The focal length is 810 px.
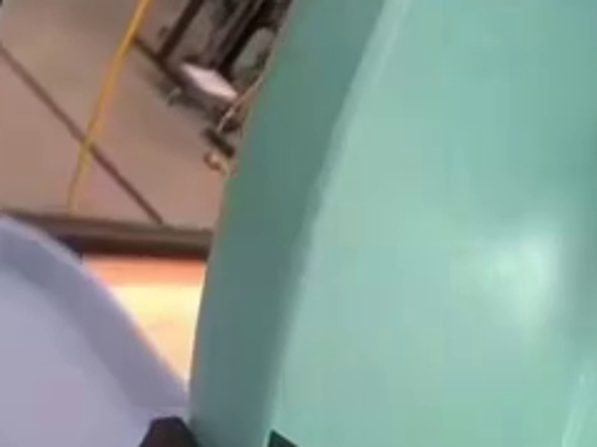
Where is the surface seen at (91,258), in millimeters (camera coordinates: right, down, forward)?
(-137, 22, 524)

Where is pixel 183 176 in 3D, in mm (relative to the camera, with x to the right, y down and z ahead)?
(-550, -224, 3855)

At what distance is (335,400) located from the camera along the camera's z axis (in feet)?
0.437

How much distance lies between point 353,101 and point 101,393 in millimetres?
338

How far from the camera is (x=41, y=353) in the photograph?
38.4 centimetres

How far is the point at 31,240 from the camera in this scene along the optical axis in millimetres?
430

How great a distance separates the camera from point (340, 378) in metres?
0.134

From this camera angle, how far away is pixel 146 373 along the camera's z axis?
1.366 feet

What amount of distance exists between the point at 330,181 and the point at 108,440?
12.24 inches

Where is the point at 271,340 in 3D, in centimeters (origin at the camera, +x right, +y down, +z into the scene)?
(-0.3, 1.3, 8.8)

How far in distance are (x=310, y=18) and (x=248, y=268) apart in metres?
0.029

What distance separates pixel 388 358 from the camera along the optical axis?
0.147m

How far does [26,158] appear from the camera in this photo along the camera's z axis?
9.725 feet

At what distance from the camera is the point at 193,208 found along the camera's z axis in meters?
3.585

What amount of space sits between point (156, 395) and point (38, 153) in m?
2.856

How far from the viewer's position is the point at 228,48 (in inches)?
210.68

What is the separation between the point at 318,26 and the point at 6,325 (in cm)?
33.2
